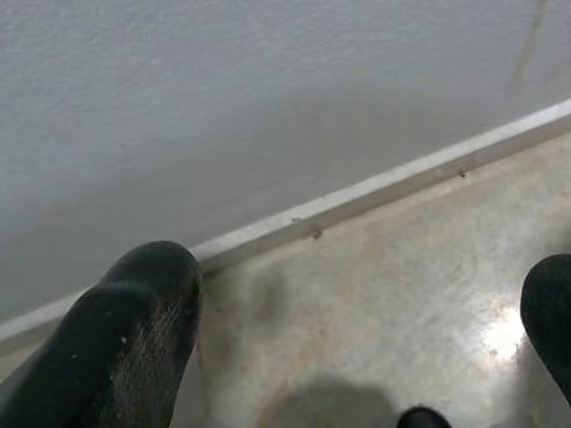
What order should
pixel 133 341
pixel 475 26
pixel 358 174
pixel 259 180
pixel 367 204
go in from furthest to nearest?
pixel 367 204
pixel 358 174
pixel 259 180
pixel 475 26
pixel 133 341

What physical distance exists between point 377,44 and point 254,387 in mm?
483

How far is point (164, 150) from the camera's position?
0.345m

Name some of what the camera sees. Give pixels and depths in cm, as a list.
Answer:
- marble floor (425, 268): 64.8 cm

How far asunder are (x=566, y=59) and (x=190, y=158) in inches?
13.01

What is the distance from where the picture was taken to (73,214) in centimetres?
39.2

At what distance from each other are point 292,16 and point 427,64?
13.7 cm

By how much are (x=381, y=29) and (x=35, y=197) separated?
0.237 metres

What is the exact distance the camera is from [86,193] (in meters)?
0.366

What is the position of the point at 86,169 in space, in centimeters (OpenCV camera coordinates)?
(-12.2, -2.7, 33.5)

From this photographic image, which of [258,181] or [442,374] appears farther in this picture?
[442,374]

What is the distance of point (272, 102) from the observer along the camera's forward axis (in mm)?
334

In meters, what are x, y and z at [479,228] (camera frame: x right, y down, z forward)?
(0.243, 0.018, 0.645)

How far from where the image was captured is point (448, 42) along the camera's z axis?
1.111 feet

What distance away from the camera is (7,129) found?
0.270 m

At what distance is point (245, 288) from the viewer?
689 mm

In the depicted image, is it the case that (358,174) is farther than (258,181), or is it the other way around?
(358,174)

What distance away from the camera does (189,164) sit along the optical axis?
0.380 m
